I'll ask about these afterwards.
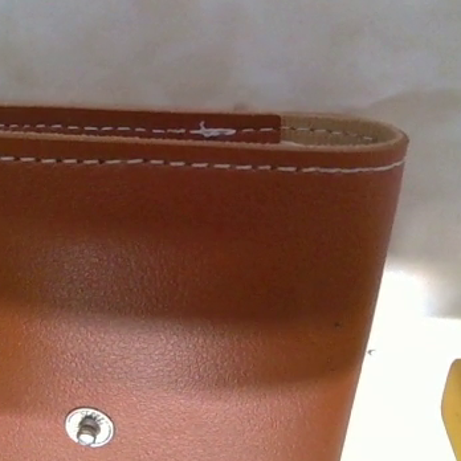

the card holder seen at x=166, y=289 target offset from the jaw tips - Left by 0.5cm / up by 2.3cm / back by 0.3cm
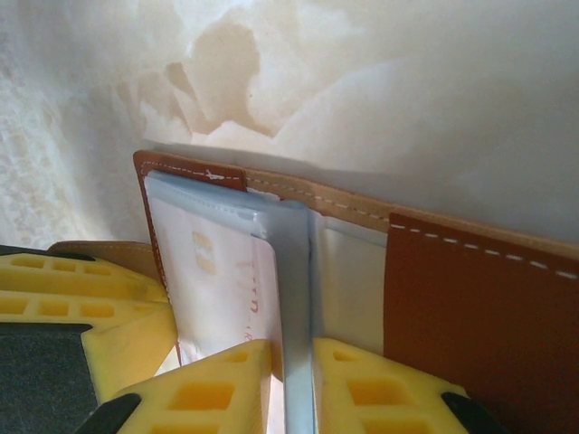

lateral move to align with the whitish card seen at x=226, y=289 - Left by 1.8cm
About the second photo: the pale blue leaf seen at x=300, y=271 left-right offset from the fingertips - Right by 0.2cm
